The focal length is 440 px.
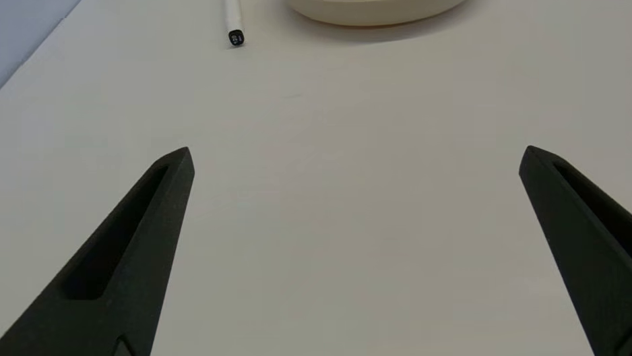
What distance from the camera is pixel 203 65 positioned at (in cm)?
38.6

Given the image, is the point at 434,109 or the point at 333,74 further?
the point at 333,74

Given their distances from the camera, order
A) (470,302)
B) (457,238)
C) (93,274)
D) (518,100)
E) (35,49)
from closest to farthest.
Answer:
1. (93,274)
2. (470,302)
3. (457,238)
4. (518,100)
5. (35,49)

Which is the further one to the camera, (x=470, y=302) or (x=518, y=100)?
(x=518, y=100)

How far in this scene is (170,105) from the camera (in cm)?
34.4

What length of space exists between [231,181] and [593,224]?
0.214m

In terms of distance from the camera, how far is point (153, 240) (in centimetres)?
9.1

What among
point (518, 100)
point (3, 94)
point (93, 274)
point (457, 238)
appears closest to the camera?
point (93, 274)

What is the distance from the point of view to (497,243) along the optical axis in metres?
0.206

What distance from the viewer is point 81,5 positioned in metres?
0.551

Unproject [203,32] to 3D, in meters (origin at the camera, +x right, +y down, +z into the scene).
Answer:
(-0.112, -0.145, 0.437)

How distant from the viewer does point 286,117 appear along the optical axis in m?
0.309

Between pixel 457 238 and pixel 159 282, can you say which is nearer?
pixel 159 282

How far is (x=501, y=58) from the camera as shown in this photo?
324 mm

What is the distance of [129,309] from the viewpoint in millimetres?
78

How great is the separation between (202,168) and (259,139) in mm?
42

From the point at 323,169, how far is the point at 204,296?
0.100m

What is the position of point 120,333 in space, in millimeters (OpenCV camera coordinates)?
(-33, 27, 75)

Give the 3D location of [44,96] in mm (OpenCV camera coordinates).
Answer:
(-238, -71, 386)

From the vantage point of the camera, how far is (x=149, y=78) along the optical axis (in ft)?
1.257

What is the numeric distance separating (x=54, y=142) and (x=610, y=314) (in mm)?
360

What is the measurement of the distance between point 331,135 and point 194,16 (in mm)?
273

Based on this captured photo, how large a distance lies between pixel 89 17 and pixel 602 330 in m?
0.580
